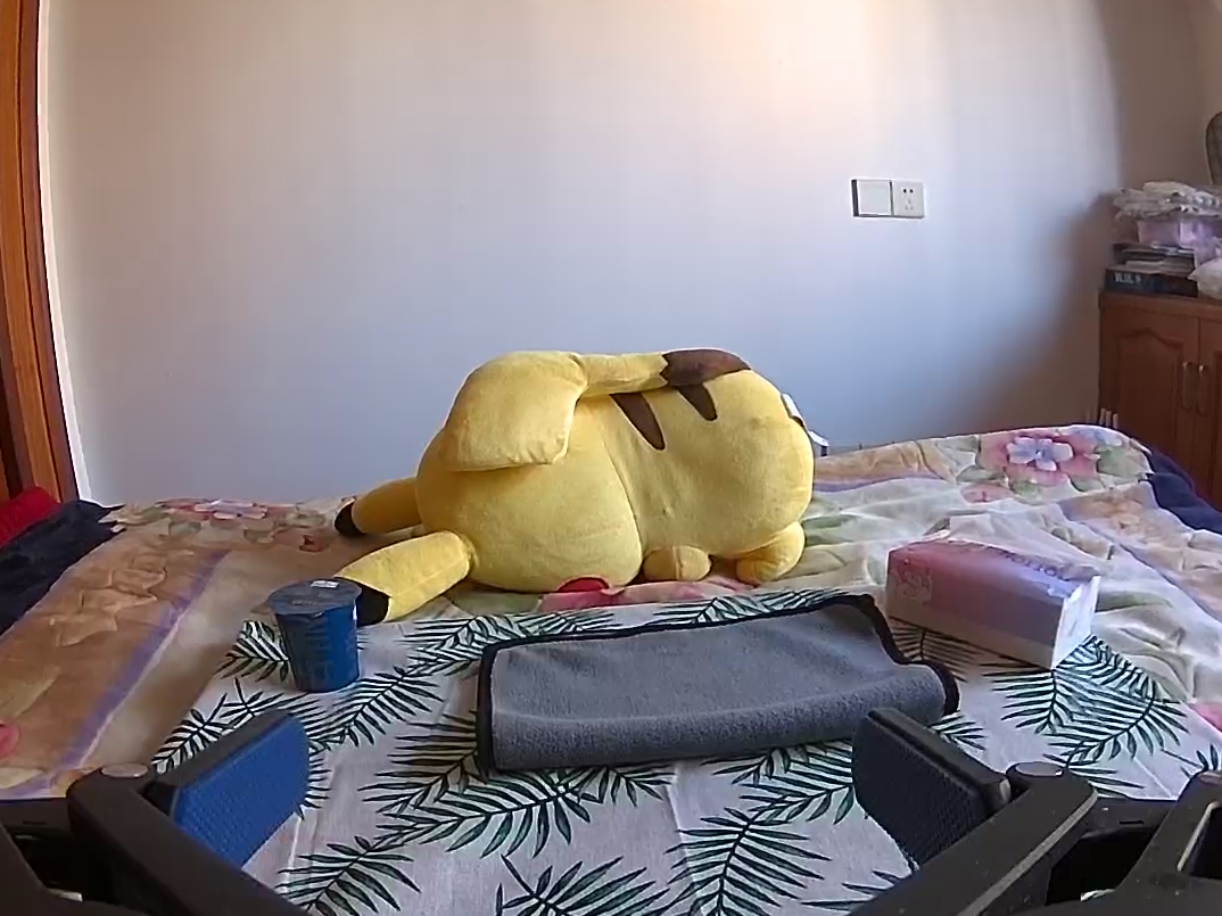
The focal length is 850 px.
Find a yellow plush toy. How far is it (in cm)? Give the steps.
Pixel: (562, 469)
Endpoints: (561, 353), (583, 577)
Apparent span = √((583 - 561)² + (577 - 353)²) = 225 px
True span ≈ 21.6 cm
Depth = focal length × true span / apparent span = 850 × 21.6 / 225 = 81.6 cm
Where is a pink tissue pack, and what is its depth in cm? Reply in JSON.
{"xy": [991, 597], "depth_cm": 57.2}
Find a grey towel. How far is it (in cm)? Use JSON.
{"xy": [580, 706], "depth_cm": 53.7}
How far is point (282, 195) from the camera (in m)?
1.665
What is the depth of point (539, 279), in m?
1.752
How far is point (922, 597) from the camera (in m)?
0.624
